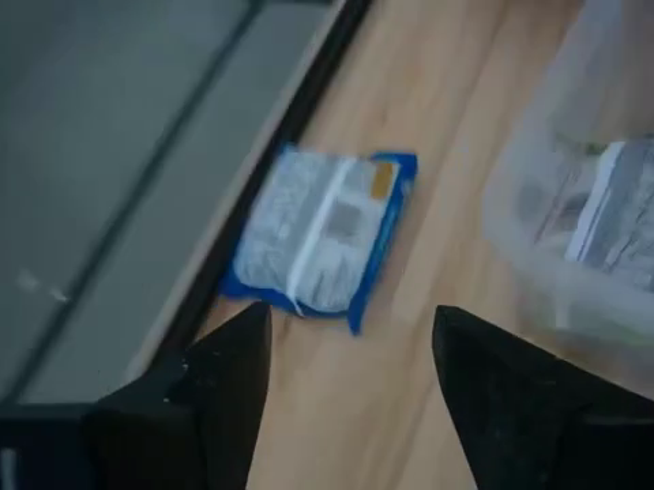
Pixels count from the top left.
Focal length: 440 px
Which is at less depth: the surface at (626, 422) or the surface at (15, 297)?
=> surface at (626, 422)
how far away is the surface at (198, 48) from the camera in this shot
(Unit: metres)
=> 1.91
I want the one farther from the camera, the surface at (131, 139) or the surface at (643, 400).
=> surface at (131, 139)
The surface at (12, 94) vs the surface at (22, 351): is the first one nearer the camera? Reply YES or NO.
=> NO
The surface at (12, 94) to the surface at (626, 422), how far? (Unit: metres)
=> 2.73
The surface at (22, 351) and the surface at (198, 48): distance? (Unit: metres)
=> 1.38
